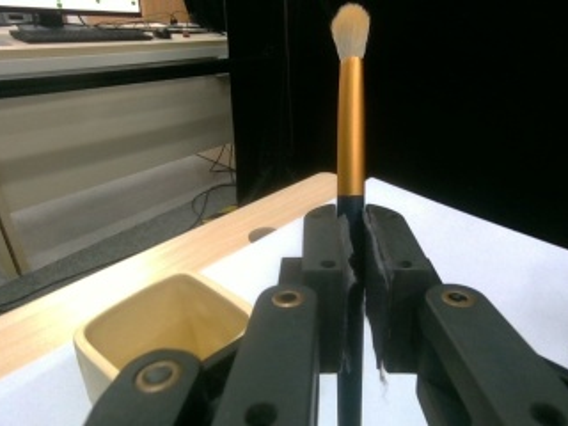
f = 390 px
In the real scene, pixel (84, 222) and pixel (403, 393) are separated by 161cm, point to point.
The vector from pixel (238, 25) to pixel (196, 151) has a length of 70cm.
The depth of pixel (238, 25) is 125cm.
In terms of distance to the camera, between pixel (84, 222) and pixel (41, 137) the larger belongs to pixel (84, 222).
